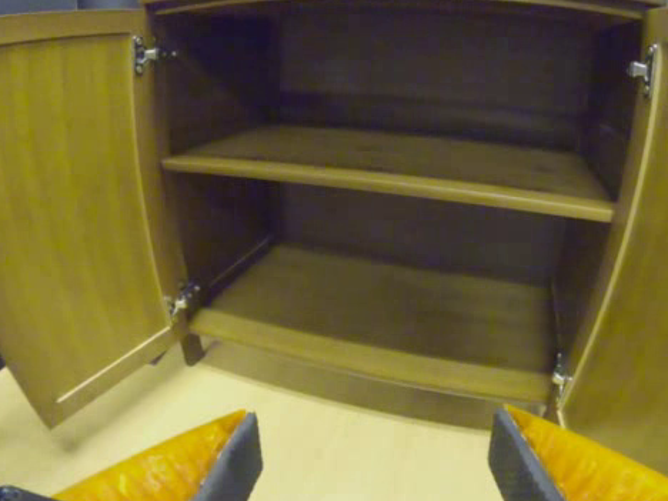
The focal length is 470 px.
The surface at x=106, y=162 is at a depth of 18.4in.
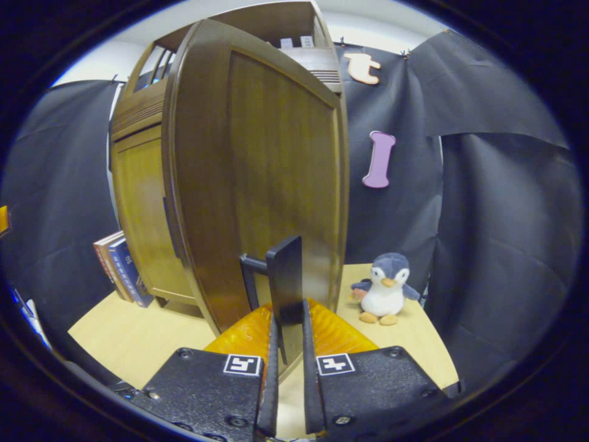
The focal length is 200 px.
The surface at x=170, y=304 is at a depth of 20.7in.
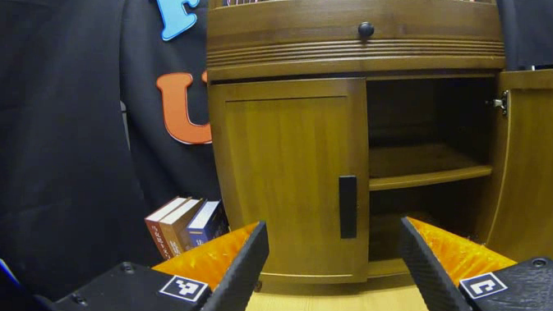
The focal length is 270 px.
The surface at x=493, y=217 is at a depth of 15.8in.
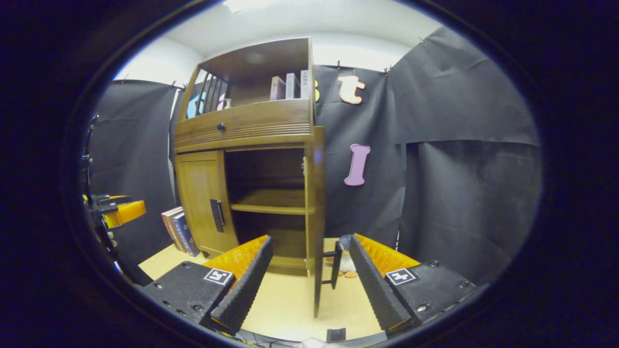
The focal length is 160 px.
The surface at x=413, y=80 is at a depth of 23.3in.
